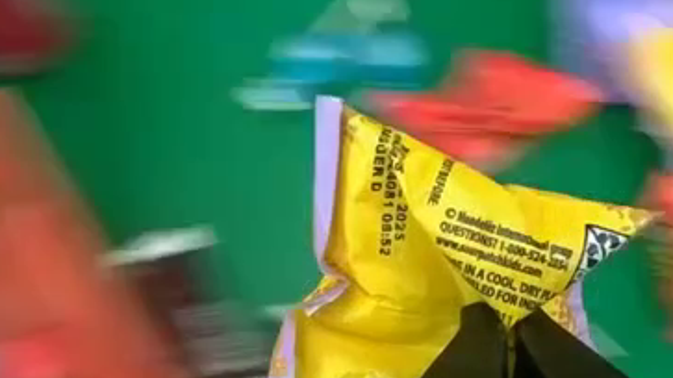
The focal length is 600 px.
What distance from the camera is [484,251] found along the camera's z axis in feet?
0.336

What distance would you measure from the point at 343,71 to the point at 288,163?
0.049m

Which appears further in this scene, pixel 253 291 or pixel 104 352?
pixel 253 291

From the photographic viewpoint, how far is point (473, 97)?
9.81 inches

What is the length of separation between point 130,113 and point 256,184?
68 millimetres

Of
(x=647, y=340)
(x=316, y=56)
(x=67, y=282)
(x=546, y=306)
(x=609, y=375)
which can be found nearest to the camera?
(x=609, y=375)

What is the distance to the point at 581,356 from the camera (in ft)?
0.252

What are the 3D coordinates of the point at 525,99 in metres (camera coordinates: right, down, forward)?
(0.079, -0.038, 0.245)

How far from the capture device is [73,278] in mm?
244

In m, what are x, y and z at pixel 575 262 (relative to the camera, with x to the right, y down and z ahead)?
(0.041, 0.013, 0.098)

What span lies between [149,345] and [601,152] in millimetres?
202

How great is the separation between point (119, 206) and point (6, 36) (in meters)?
0.085

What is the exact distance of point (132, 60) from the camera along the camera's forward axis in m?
0.298

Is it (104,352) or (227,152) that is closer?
(104,352)

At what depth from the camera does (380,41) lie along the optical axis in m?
0.284

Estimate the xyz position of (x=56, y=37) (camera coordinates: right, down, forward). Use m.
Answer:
(-0.124, -0.067, 0.298)

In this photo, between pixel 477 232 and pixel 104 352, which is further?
pixel 104 352

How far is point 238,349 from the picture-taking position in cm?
23.5

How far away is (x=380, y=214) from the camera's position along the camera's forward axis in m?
0.114

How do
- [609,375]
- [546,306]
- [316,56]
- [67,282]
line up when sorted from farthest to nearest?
[316,56]
[67,282]
[546,306]
[609,375]

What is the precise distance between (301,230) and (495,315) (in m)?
0.167

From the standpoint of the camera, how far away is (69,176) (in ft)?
0.918

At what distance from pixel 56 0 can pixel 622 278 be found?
0.278m
